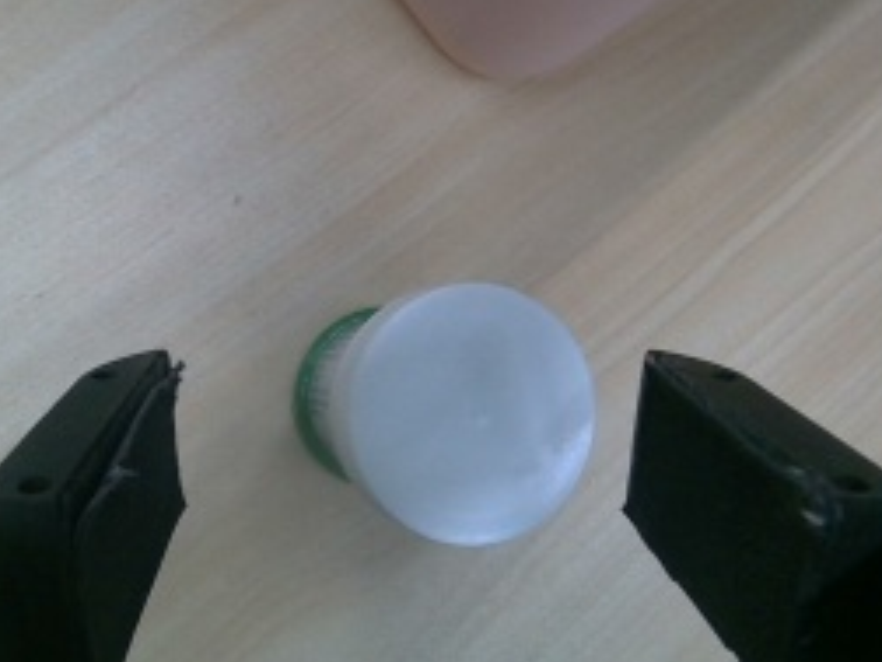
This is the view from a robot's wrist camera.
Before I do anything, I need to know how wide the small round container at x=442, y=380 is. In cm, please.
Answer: Somewhere near 3.9 centimeters.
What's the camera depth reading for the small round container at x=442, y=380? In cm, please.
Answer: Looks like 11.4 centimeters.
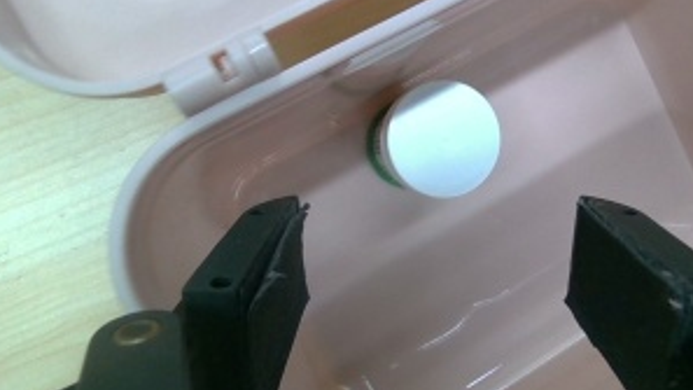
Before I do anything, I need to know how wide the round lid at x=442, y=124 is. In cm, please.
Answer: Somewhere near 4.0 centimeters.
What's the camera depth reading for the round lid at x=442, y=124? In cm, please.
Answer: Looks like 17.0 centimeters.
